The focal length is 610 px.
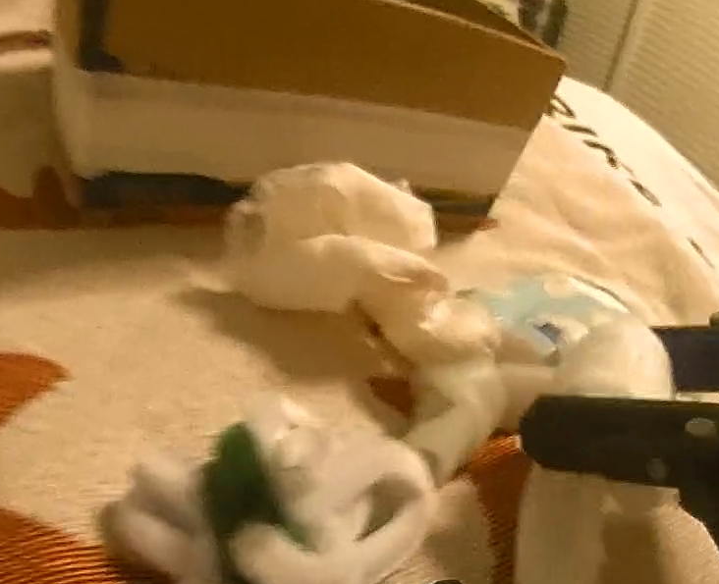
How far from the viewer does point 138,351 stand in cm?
18.2

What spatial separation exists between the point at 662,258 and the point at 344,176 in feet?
0.836

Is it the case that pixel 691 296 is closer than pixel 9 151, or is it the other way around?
pixel 9 151

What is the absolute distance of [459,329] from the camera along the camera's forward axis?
0.625ft

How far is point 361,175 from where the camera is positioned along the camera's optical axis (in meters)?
0.201

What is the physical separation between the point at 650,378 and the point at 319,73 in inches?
6.05

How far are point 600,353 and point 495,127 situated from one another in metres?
0.161

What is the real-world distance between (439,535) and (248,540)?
6.4 cm

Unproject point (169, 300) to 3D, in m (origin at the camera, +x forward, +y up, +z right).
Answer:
(0.206, -0.002, -0.066)

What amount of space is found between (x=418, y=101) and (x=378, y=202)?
7.6 cm

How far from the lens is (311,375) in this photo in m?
0.194

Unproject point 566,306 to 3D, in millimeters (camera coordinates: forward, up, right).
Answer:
(239, -3, 85)

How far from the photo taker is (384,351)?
0.699 feet

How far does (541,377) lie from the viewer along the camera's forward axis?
0.645 feet

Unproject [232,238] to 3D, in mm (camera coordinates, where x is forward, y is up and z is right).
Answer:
(214, 19, -45)

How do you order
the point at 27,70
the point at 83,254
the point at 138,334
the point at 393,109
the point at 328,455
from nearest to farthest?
the point at 328,455 → the point at 138,334 → the point at 83,254 → the point at 393,109 → the point at 27,70

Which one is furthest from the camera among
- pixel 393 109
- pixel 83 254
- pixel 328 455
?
pixel 393 109

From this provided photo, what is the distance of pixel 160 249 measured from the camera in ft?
0.751

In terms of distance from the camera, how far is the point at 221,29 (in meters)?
0.191

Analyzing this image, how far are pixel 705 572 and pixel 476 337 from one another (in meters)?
0.117

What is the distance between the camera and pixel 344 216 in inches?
7.64

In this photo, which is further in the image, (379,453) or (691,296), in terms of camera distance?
(691,296)

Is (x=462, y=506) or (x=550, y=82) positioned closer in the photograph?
(x=462, y=506)
